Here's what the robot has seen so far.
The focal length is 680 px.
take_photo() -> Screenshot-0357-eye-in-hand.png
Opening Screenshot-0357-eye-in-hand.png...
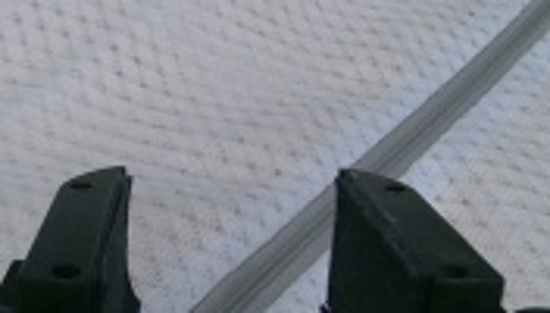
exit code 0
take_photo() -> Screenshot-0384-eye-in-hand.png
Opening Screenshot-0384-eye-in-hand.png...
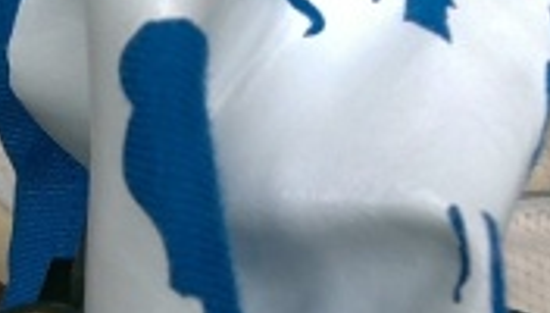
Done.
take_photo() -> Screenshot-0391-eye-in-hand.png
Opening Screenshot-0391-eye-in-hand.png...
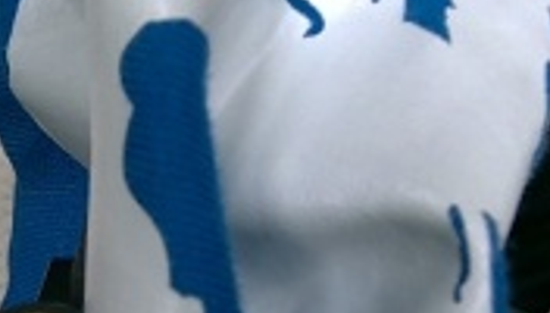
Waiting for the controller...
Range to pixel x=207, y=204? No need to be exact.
approximately 0.07 metres
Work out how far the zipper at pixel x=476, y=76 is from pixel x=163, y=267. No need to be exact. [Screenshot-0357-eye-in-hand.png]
approximately 0.11 metres
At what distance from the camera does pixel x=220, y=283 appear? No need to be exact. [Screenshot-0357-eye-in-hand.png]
approximately 0.16 metres
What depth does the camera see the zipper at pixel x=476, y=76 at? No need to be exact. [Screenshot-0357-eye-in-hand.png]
approximately 0.21 metres
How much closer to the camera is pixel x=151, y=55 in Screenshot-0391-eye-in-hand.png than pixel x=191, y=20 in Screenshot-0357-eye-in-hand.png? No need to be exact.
0.14 metres
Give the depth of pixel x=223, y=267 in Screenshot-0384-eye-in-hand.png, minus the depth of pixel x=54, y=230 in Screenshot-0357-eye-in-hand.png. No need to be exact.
-0.02 metres
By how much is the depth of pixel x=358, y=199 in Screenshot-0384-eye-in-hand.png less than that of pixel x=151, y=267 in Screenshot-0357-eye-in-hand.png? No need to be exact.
0.08 metres
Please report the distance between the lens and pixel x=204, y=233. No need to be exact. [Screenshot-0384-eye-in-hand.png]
approximately 0.06 metres
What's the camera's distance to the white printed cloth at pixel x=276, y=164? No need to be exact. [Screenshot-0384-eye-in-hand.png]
approximately 0.07 metres
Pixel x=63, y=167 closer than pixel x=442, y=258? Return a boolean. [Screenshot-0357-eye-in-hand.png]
false
